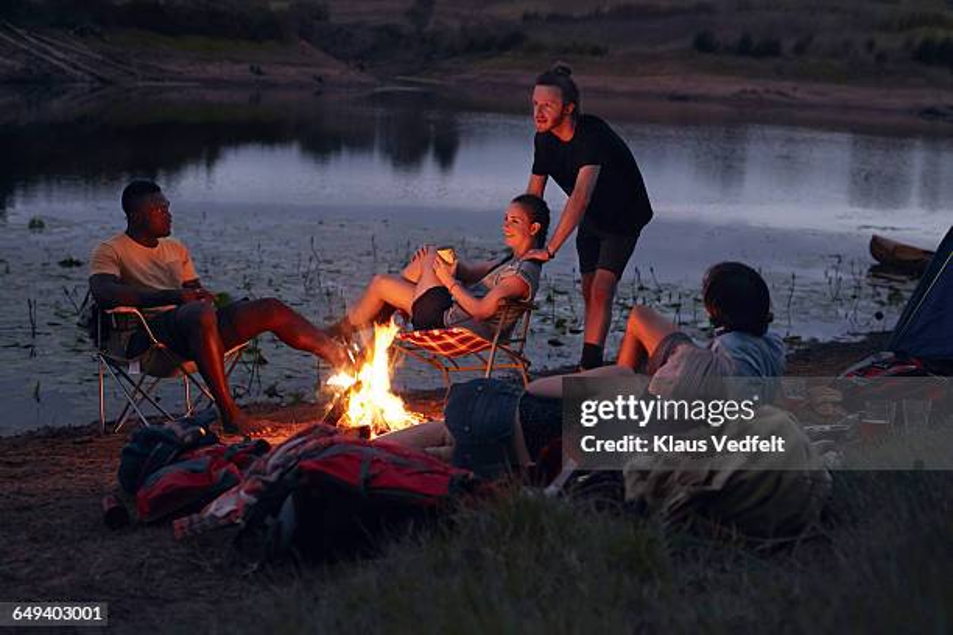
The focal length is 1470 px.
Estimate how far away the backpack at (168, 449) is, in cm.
511.3
